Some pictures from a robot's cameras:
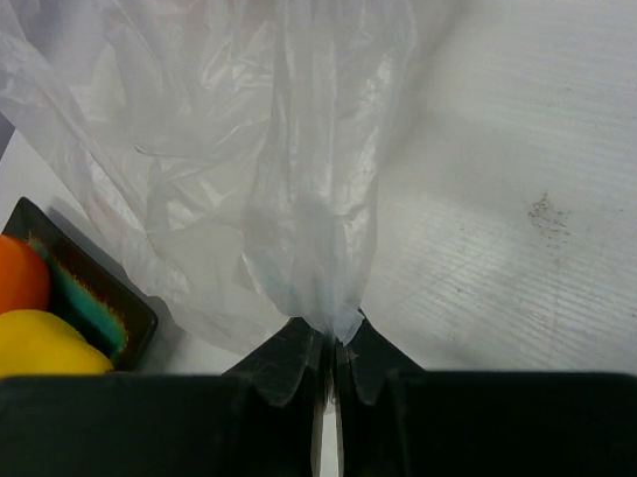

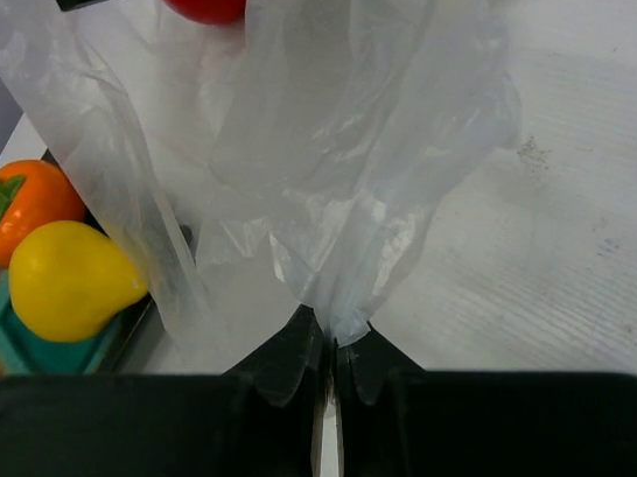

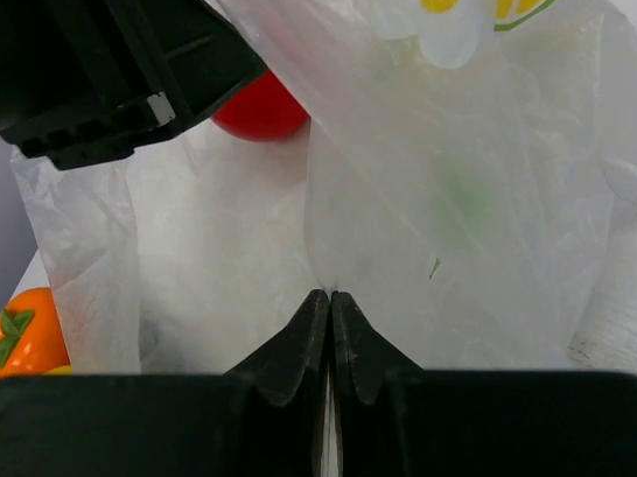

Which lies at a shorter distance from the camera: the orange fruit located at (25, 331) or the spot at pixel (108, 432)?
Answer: The spot at pixel (108, 432).
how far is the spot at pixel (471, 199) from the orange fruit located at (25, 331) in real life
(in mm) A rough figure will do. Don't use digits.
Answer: Three hundred three millimetres.
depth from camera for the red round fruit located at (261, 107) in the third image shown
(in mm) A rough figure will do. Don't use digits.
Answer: Two hundred eighty-two millimetres.
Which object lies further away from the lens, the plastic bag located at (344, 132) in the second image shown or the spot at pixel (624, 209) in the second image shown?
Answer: The plastic bag located at (344, 132) in the second image shown.
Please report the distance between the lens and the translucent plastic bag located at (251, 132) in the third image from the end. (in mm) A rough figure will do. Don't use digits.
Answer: Two hundred sixty-three millimetres.
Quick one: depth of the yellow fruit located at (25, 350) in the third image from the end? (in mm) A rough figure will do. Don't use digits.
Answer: Two hundred thirty-six millimetres.
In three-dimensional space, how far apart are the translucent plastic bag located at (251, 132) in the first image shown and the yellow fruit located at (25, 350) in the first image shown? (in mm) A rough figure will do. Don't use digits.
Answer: One hundred sixty-five millimetres.
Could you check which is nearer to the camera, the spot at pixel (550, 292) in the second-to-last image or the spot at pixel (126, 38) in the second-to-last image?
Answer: The spot at pixel (550, 292) in the second-to-last image.
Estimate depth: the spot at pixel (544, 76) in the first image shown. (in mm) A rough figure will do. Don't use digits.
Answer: Two hundred millimetres.
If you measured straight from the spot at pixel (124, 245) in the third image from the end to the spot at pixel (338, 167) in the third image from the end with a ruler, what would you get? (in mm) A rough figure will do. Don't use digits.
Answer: One hundred fifty-nine millimetres.
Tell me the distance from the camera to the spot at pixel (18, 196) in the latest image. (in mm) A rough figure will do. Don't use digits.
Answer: Five hundred three millimetres.
